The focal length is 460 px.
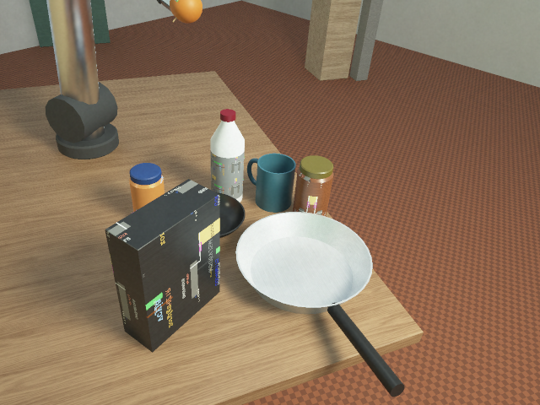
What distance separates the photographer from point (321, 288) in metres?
0.80

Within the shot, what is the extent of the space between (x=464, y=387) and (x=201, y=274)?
1057 millimetres

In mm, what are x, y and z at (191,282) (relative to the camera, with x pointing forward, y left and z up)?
(696, 118, -120)

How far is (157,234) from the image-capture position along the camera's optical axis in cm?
58.3

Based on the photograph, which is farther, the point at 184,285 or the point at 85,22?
the point at 85,22

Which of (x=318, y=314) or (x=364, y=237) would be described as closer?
(x=318, y=314)

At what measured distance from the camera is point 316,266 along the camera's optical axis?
84.7 cm

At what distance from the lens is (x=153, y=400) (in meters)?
0.62

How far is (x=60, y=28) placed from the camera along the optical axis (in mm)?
920

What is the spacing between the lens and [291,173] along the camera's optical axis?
0.93 meters

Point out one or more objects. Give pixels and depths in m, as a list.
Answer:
- pan [312, 273]: 0.830 m
- jar [313, 185]: 0.868 m
- box [166, 261]: 0.619 m
- mug [273, 184]: 0.928 m

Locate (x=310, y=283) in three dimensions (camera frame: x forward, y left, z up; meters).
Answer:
(0.812, -0.071, -0.142)

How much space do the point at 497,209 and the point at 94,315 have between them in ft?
6.32

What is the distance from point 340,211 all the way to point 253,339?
136.7 centimetres

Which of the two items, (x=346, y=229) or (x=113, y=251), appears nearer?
(x=113, y=251)

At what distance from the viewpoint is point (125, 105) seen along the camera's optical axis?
1.32 m

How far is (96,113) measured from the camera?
3.444 ft

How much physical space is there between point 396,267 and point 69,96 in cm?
129.3
